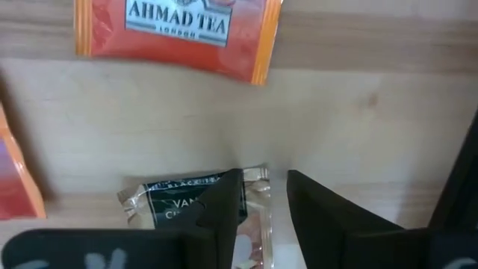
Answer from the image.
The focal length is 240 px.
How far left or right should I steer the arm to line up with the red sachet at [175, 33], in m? That's 0.032 metres to the left.
